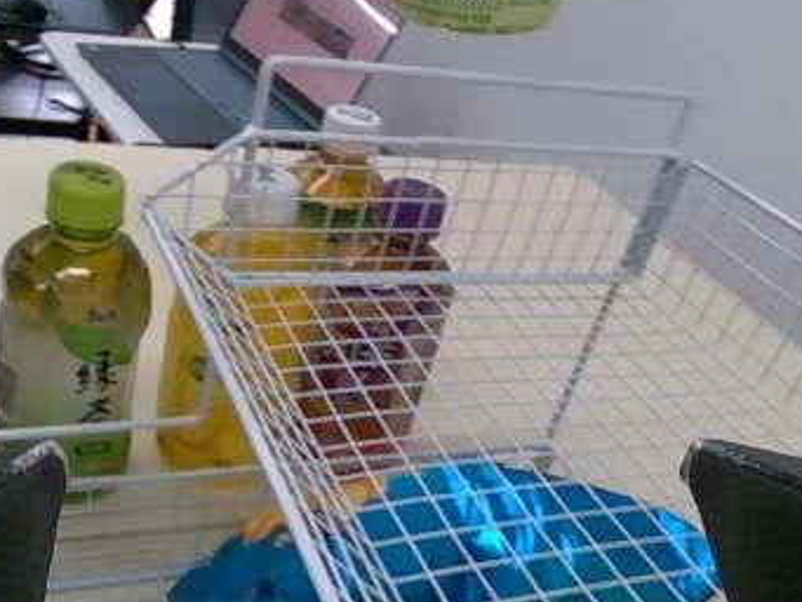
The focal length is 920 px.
Would denying that the laptop is to the right of the green-capped bottle at (76, 311) be a mistake?

yes

With the camera held level facing south, which way from centre lies the green-capped bottle at (76, 311), east or west?

east

